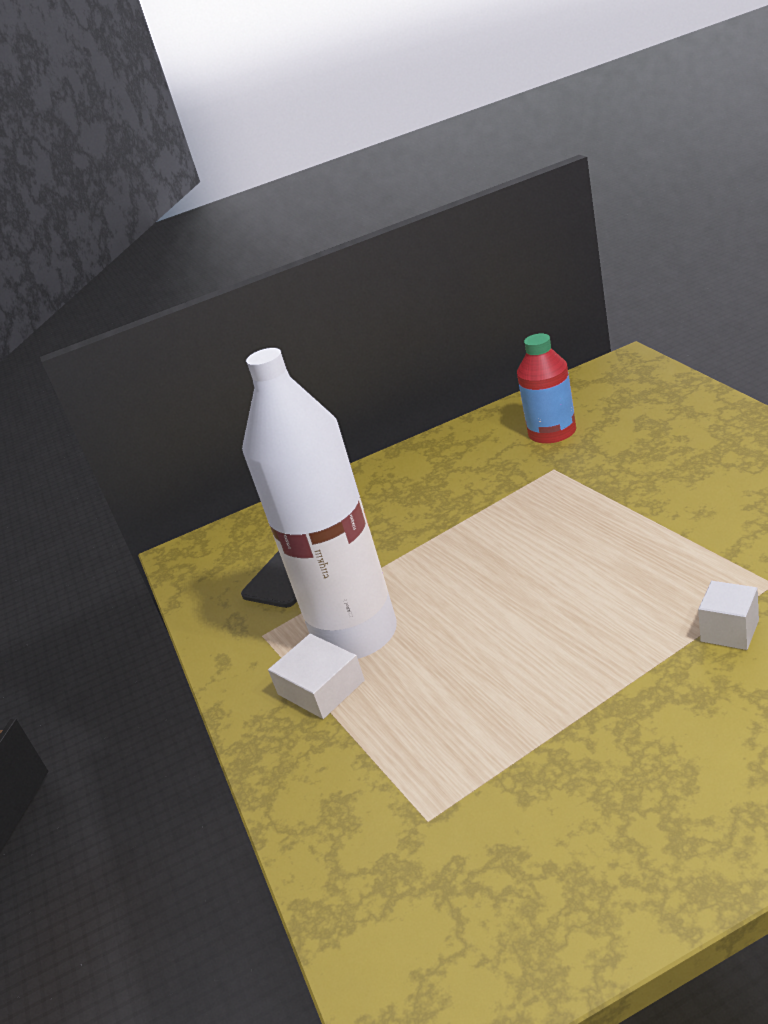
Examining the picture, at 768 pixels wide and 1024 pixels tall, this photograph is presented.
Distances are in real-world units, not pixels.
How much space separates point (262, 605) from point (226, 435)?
0.31 m

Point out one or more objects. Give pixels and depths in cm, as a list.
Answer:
- bottle (315, 511): 88.0 cm
- cube (728, 614): 84.8 cm

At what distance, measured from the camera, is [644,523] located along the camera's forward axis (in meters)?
1.04

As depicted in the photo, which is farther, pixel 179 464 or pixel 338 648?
pixel 179 464

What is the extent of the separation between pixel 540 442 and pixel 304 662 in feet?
1.49

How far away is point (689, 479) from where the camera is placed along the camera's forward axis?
1089 millimetres

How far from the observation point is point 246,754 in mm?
902

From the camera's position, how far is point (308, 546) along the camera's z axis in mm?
899

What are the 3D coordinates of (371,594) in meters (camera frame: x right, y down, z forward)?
(-0.012, 0.079, 0.949)

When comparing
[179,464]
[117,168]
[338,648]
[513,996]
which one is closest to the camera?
[513,996]

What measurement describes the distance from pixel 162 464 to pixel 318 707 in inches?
19.93

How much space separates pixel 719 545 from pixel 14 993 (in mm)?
1211

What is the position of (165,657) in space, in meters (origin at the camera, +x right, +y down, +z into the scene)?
(-0.451, 0.300, 2.052)

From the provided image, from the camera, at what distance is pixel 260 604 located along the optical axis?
3.563 ft

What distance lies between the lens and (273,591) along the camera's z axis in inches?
42.76

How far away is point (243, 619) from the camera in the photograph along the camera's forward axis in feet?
3.51

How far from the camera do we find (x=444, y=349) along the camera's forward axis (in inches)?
54.27

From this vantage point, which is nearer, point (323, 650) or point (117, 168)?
point (323, 650)
